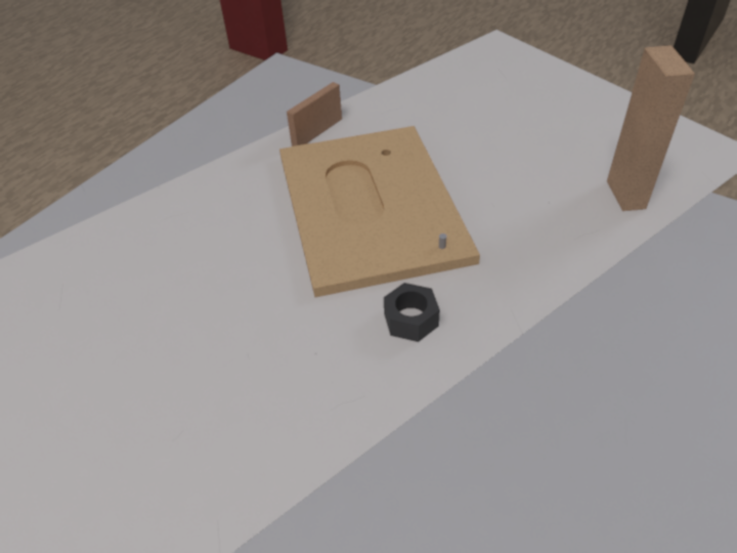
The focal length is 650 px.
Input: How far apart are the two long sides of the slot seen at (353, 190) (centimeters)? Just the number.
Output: 3.6
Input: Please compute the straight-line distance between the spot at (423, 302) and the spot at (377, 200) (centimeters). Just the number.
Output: 11.3
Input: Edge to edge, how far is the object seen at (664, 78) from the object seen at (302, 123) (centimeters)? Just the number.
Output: 23.1
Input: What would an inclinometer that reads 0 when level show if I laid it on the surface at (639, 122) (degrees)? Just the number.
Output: 90
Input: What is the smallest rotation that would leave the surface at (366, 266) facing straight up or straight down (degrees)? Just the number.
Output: 0
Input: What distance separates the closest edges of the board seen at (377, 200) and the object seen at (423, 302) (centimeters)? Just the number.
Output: 1.7
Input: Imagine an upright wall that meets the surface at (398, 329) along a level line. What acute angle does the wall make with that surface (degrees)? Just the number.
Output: 0
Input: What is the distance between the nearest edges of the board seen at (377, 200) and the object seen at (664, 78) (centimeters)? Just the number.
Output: 12.0
